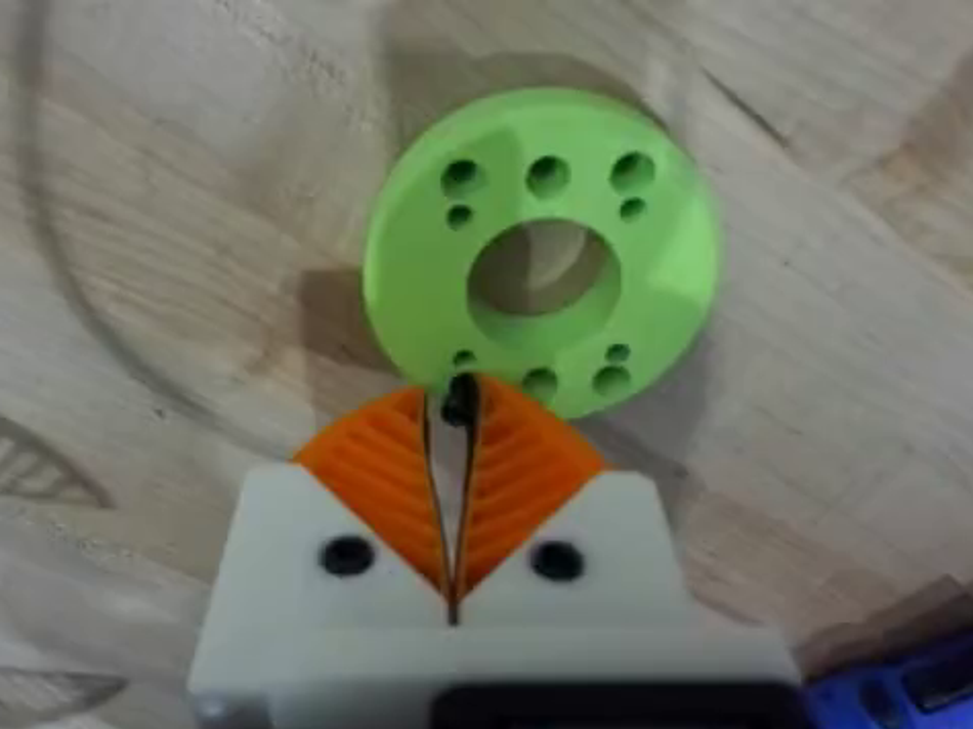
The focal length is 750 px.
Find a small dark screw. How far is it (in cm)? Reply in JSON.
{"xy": [349, 551], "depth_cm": 14.3}
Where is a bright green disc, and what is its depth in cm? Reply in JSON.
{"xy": [543, 154], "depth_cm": 16.6}
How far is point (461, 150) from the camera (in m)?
0.164
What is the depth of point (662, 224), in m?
0.174
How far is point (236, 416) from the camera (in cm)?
22.9
